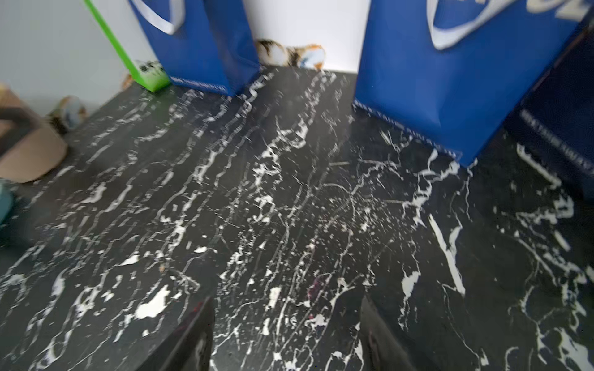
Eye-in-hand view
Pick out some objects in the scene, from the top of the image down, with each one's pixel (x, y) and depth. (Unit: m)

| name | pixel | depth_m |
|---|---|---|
| green and white box | [117, 19] | 0.405 |
| blue paper bag | [205, 45] | 0.372 |
| blue paper bag | [447, 74] | 0.231 |

